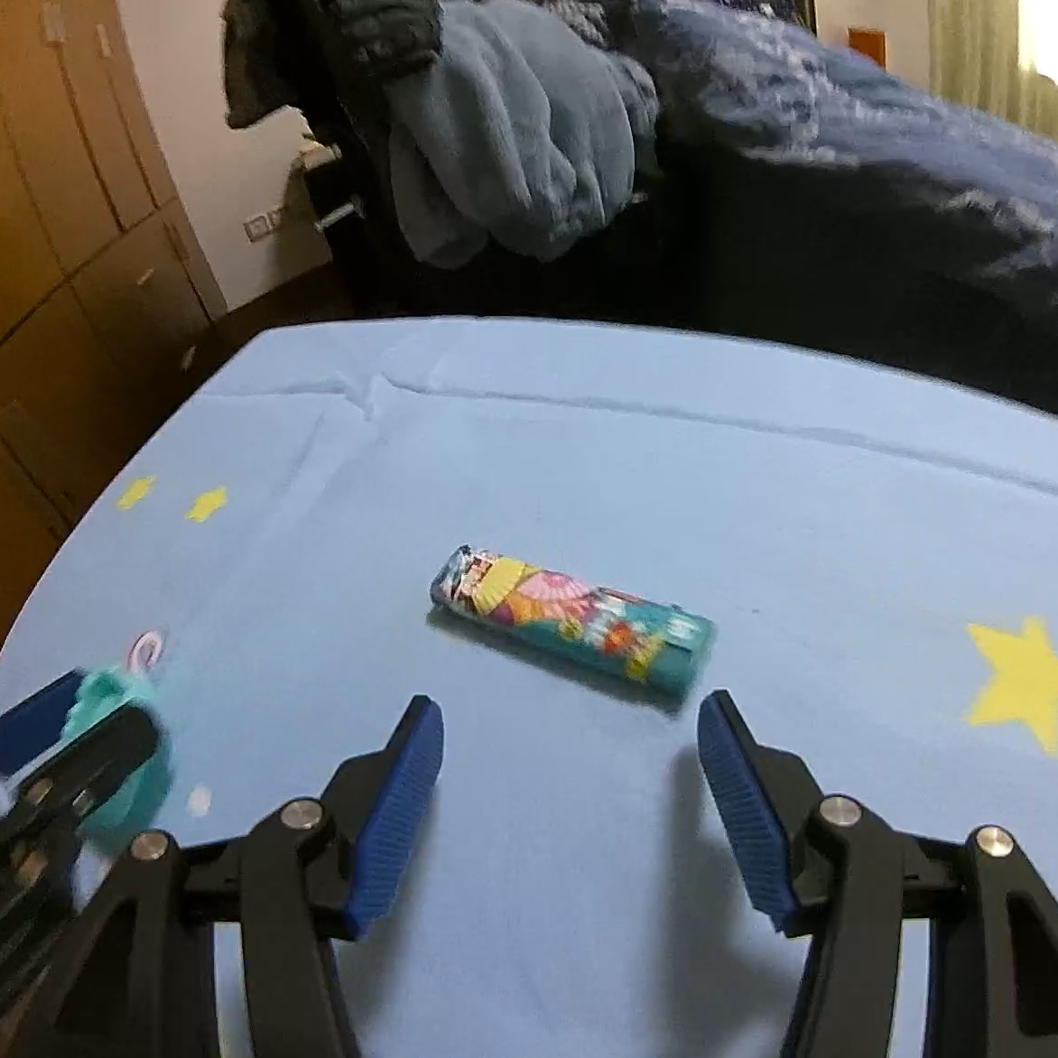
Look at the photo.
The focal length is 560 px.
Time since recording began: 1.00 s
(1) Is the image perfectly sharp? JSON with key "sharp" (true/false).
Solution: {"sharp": false}
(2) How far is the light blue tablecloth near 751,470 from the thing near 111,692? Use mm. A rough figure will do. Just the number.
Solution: 230
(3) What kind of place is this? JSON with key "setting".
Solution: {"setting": "indoor room with wooden cupboards"}
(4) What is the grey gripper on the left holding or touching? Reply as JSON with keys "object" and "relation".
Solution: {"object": "teal item", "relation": "next to the gripper's jaws"}
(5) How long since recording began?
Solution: 1.00 s
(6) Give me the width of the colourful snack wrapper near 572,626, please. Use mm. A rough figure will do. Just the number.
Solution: 22
